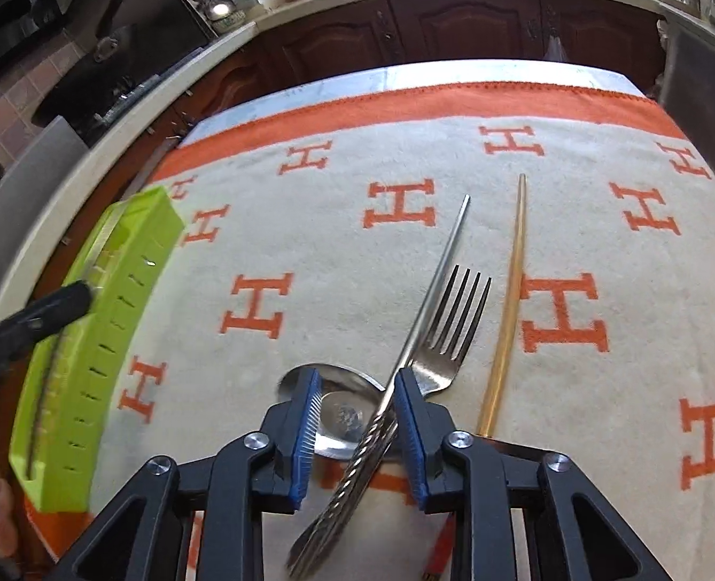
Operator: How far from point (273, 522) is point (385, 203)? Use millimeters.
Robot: 197
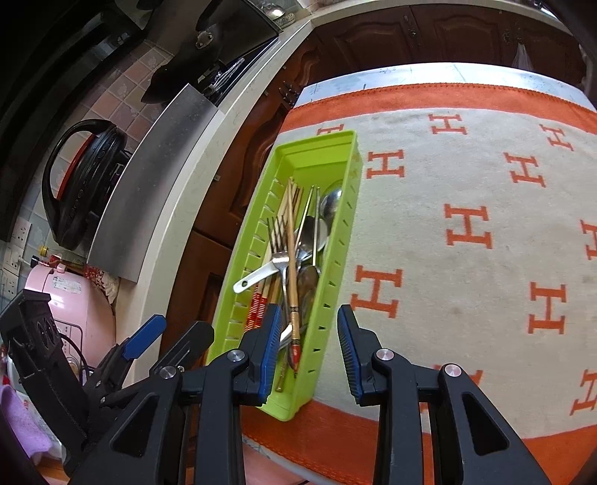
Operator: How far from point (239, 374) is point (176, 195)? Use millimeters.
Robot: 300
